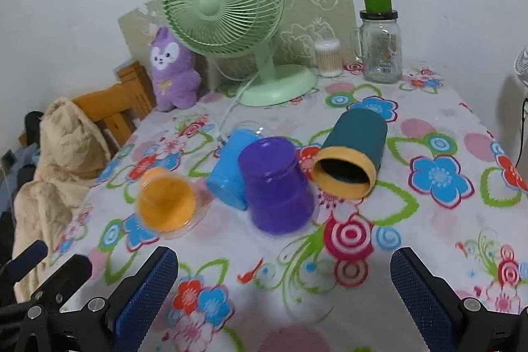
Q1. Which side of the orange cup at (166,203) needs a block so the dark teal cup at (352,153) can't slide sideways into it, left or right, from the camera's view?
A1. right

Q2. If this image were rotated a full 360 degrees, on which side of the orange cup at (166,203) would the dark teal cup at (352,153) be, right or left?
A2. right

